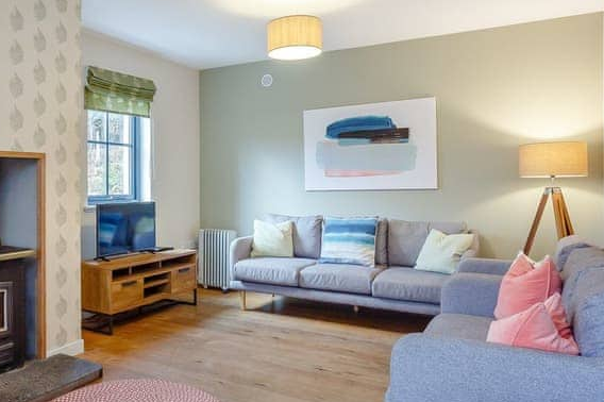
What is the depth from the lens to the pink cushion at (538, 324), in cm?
177.0
